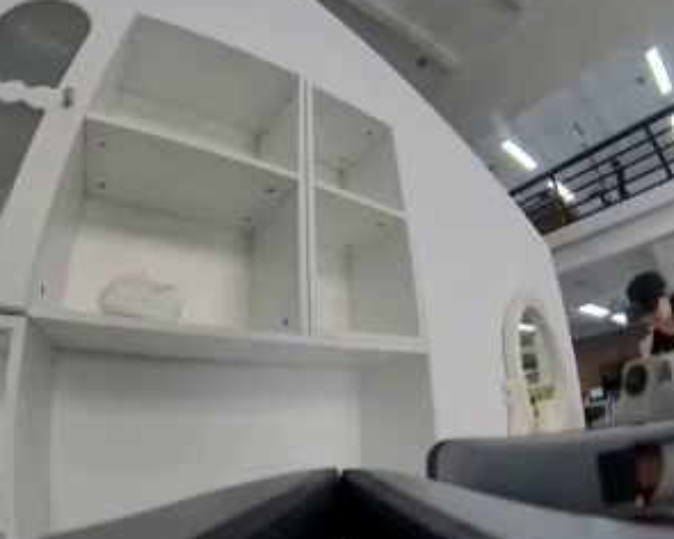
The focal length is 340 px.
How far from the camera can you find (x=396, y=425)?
730 millimetres

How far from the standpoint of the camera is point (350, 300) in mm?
930

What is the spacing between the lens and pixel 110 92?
1.922 feet

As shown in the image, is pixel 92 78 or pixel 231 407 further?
pixel 231 407

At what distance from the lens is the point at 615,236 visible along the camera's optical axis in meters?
3.184

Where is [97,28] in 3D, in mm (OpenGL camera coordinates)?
(-430, 448, -485)

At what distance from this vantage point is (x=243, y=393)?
2.243 ft

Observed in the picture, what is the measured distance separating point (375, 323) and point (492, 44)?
536.2 cm

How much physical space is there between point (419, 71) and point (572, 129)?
251.6 cm

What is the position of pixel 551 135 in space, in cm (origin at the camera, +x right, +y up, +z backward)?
(338.5, 215.6, -483.9)

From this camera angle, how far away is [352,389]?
2.781 feet

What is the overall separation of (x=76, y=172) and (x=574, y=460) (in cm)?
67.7

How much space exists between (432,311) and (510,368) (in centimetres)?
50.3

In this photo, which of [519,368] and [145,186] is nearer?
[145,186]

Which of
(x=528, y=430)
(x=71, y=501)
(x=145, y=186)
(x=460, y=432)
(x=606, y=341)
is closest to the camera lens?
(x=71, y=501)

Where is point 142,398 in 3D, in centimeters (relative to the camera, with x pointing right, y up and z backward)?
(-36.4, -23.8, -56.5)

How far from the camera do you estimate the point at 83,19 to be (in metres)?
0.476

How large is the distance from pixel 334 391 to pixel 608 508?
2.541 feet

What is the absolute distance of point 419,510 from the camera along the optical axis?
7.1cm

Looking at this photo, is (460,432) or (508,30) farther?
(508,30)

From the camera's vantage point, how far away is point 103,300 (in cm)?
40.0

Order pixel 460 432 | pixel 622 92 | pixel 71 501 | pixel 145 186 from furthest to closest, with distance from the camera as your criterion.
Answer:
pixel 622 92 > pixel 460 432 > pixel 145 186 > pixel 71 501

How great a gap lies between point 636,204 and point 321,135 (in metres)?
3.790
